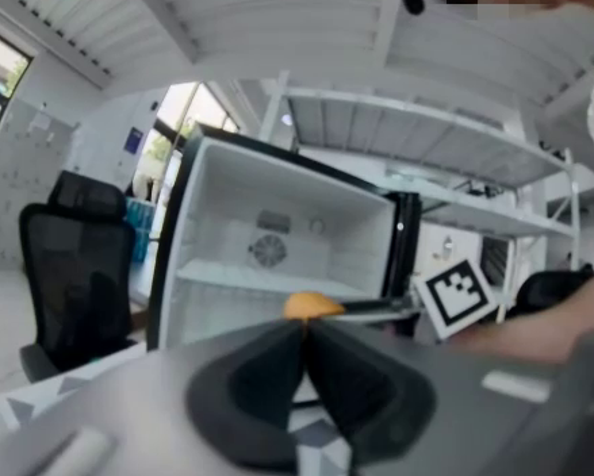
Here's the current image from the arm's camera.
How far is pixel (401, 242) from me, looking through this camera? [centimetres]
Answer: 37.8 cm.
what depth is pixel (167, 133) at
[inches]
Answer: The camera is 136.8 in from pixel (167, 133).
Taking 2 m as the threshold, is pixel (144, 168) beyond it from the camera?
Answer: Yes
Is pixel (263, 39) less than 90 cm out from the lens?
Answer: No
